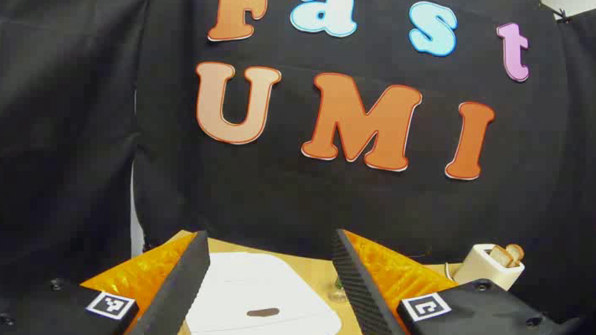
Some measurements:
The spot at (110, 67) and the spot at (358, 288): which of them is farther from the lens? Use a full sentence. Comparing how far the spot at (110, 67) and the spot at (358, 288) are from the camera, the farther is the spot at (110, 67).
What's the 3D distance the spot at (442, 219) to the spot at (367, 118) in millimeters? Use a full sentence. The vector from the spot at (442, 219) to the spot at (367, 118) has a length of 515 millimeters.
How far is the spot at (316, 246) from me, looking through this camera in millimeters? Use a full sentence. The range from the camera to the spot at (316, 246) is 952 millimeters.
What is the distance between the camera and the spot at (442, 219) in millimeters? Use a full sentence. The distance between the lens and the spot at (442, 219) is 874 millimeters.
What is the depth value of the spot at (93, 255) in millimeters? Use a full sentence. The z-distance from the camera to the spot at (93, 255) is 779 millimeters.
